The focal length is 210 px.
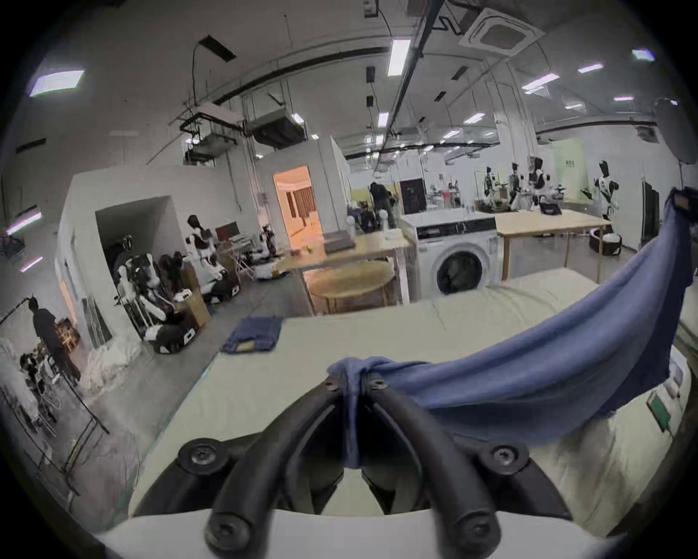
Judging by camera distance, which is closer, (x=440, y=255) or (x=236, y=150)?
(x=440, y=255)

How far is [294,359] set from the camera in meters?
0.721

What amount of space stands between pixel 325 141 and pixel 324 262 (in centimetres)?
549.8

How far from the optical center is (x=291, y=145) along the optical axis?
5114 mm

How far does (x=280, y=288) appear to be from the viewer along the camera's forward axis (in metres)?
3.137

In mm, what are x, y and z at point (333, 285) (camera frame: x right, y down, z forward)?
(-130, 46, 1680)

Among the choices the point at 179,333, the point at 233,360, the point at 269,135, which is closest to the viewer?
the point at 233,360

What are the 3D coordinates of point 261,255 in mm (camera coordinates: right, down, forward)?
(-1548, -437, 3407)

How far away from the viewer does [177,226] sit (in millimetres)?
3330

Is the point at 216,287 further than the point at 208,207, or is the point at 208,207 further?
the point at 208,207

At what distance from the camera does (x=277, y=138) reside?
14.097 feet

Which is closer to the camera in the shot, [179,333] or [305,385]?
[305,385]

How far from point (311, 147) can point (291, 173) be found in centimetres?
98.7

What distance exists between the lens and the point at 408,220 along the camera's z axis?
140.7 cm

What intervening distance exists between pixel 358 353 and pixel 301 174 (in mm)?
6244

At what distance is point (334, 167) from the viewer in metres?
5.429

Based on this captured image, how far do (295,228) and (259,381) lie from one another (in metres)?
6.195

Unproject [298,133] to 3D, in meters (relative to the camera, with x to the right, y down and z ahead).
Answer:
(-1.386, -4.012, 4.619)

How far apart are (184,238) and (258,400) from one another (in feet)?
14.914

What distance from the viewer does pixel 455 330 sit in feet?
2.243

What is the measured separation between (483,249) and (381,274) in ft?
2.698

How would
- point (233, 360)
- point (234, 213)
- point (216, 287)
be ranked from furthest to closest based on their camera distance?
point (234, 213) → point (216, 287) → point (233, 360)

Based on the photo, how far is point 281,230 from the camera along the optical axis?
6.065 meters
